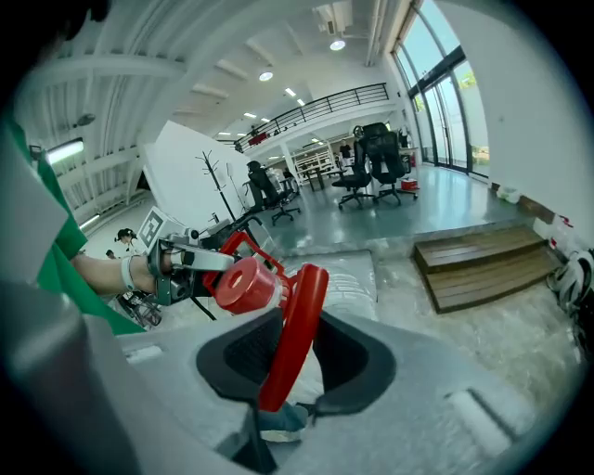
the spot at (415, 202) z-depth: 1.62 metres
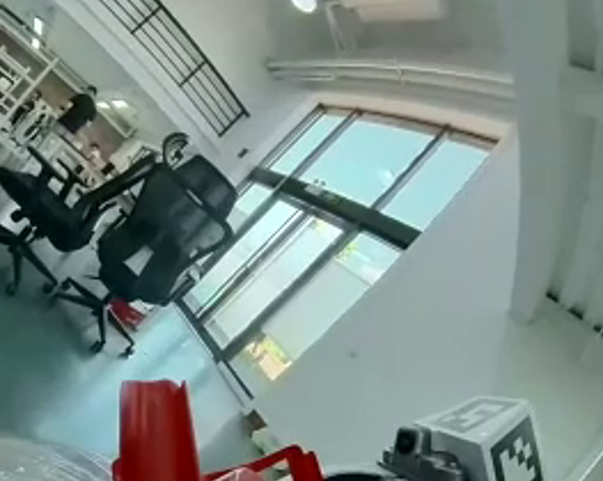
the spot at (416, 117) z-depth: 5.36 metres
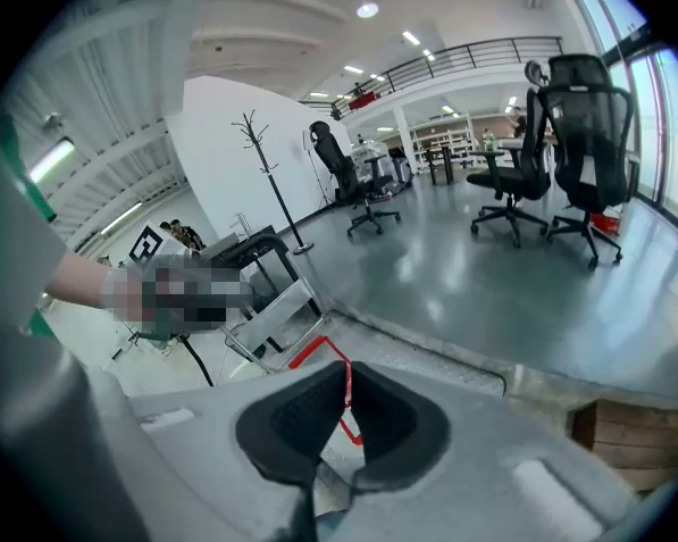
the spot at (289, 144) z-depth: 2.97 metres
